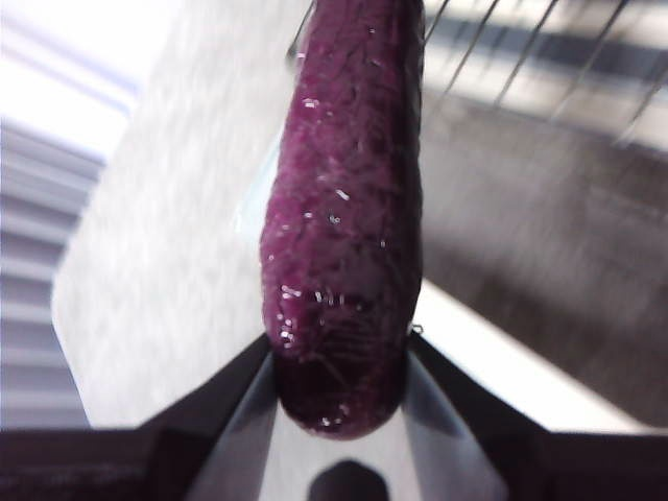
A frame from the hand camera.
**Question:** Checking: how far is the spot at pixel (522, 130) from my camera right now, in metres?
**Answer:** 0.246 metres

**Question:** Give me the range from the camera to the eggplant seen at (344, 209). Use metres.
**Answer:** 0.107 metres

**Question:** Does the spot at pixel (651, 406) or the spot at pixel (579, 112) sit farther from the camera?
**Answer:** the spot at pixel (579, 112)

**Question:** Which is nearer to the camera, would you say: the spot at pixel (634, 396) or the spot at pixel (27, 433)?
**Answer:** the spot at pixel (27, 433)

